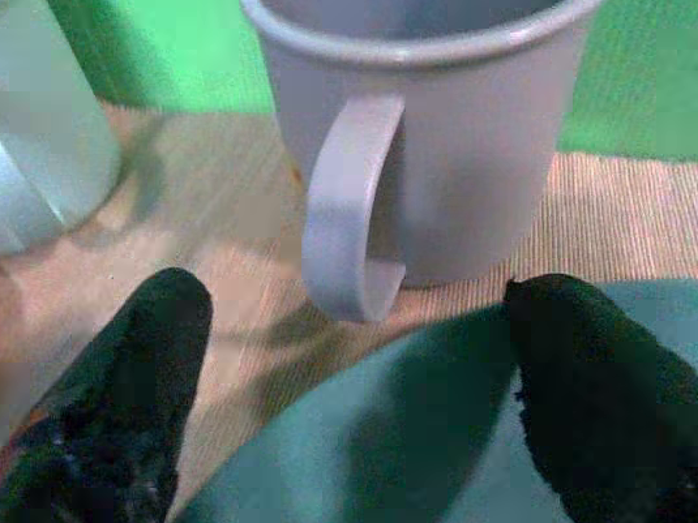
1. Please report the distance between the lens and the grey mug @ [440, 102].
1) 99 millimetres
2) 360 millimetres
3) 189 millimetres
1)
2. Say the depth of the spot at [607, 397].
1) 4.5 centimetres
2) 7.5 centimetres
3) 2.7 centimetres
2)
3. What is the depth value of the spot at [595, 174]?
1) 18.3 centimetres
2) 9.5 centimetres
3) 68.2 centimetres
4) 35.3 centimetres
1)
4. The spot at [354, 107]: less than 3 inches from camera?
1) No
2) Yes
1)
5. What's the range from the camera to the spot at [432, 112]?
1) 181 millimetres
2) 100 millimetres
2)
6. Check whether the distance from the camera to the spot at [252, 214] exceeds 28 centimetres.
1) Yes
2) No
2)
